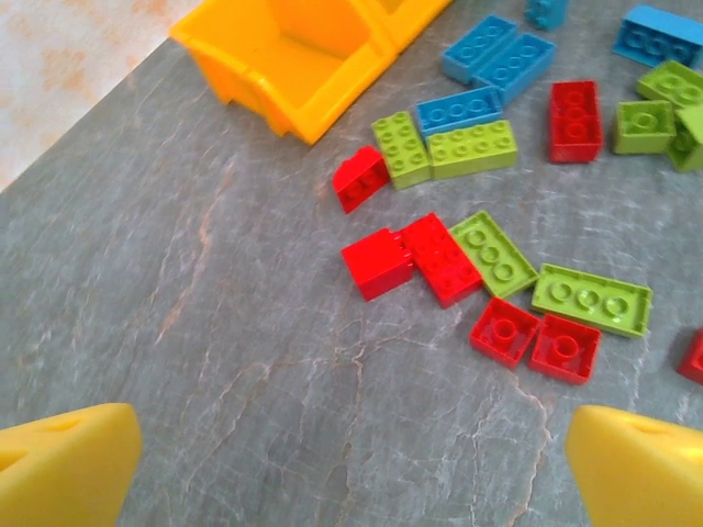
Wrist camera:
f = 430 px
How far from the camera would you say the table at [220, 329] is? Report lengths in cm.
34.0
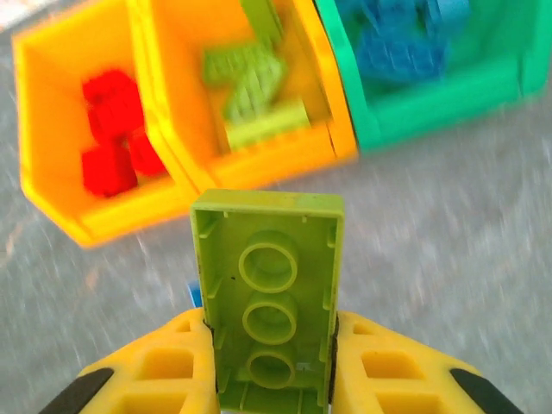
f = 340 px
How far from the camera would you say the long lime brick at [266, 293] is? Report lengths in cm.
8.5
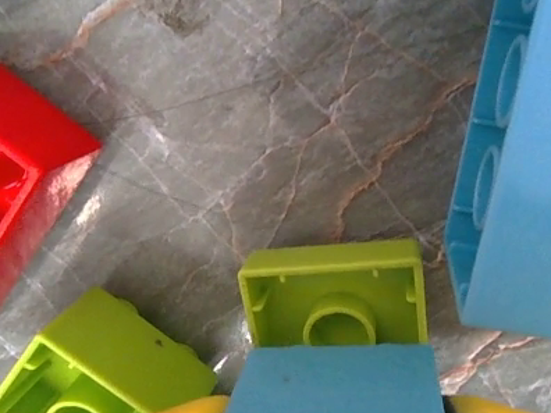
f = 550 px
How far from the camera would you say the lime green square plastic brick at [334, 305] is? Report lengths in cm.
9.1
